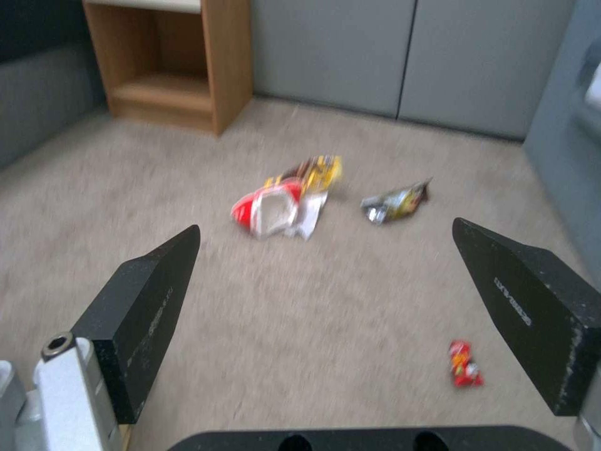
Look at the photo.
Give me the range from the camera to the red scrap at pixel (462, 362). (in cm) 44.1 centimeters, roughly.
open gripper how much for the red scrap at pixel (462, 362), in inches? Somewhere near 1.5 inches.
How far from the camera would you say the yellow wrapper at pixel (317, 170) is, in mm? About 695 millimeters from the camera.
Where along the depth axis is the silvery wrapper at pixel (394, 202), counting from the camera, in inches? The silvery wrapper at pixel (394, 202) sits about 27.1 inches away.
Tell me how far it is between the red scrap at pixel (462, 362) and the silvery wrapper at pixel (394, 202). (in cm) Straight line: 31.2 centimeters.
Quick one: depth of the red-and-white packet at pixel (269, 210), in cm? Somewhere near 62.9 centimeters.
